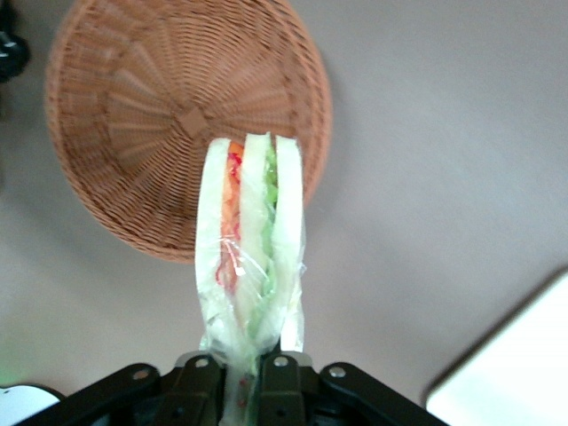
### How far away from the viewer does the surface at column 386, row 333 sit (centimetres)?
Around 42 cm

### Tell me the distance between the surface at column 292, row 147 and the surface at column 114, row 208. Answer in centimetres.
Around 31 cm

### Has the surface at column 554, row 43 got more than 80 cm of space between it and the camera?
No

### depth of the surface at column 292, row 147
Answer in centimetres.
Around 15 cm

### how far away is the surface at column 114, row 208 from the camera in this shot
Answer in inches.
Around 15 in

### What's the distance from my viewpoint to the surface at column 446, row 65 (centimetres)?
Around 34 cm

